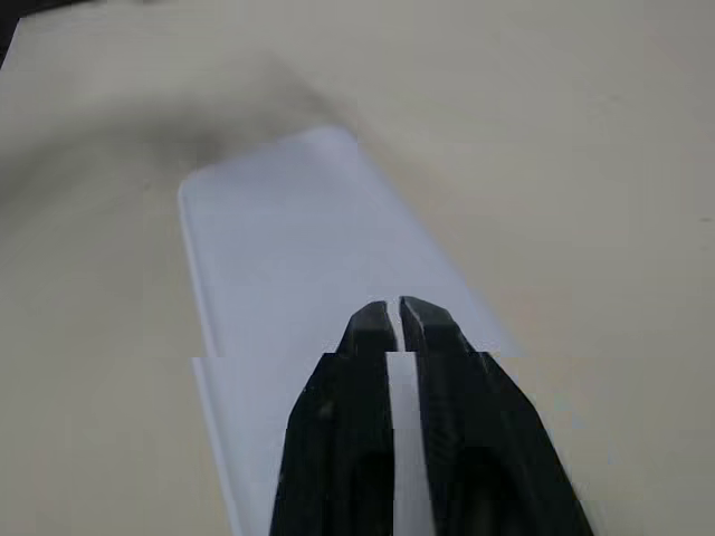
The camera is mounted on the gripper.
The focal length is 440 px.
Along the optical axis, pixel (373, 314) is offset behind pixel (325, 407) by 0.023 m.
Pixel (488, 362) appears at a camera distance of 0.075 m.
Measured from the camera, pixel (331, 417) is 0.066 m away.
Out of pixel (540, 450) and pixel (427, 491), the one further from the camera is pixel (427, 491).
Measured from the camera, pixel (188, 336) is 0.176 m away.
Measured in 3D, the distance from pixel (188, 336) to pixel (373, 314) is 0.112 m.
